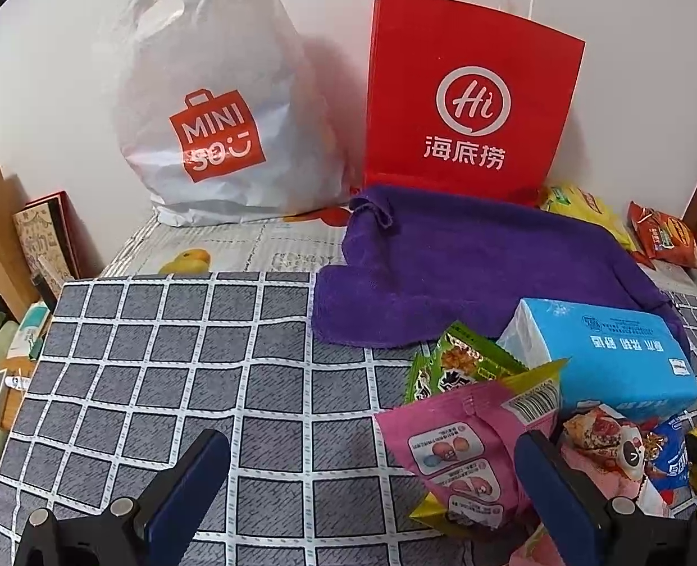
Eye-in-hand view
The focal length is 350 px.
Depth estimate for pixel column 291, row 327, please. 0.251 m
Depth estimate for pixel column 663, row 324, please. 0.195 m
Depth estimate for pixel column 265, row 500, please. 0.155 m
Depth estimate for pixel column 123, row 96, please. 0.272 m
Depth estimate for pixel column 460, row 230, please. 0.382 m
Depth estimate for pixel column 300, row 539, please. 0.139 m
